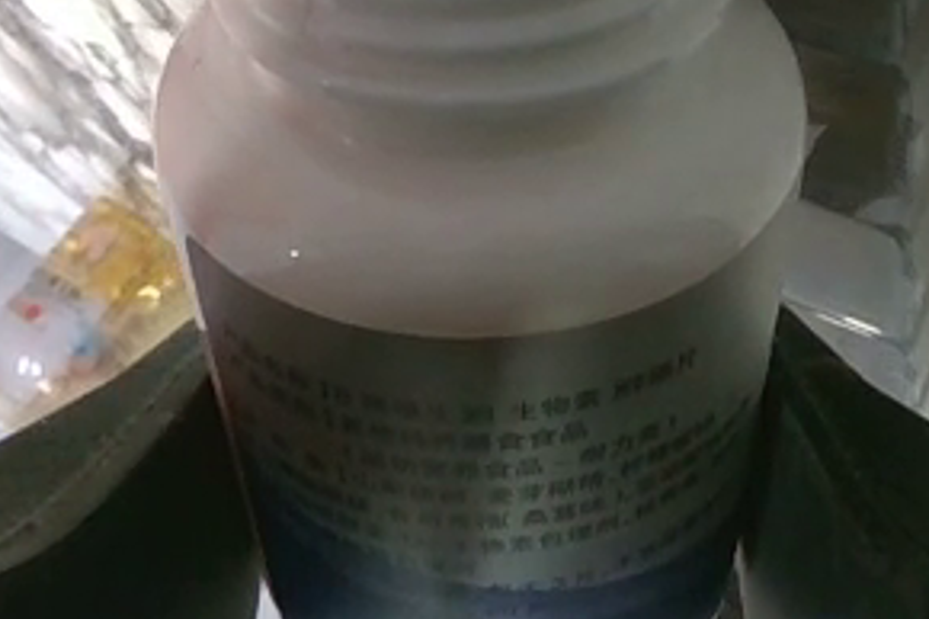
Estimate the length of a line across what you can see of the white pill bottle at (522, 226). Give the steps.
Actual size ≈ 4.5 cm
Opposite edges: (157, 169), (780, 267)
Size in the image = sqrt((780 - 157)^2 + (267 - 169)^2) = 631 px
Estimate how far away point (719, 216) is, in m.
0.08
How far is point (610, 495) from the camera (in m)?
0.10
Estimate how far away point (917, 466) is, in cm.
8.8
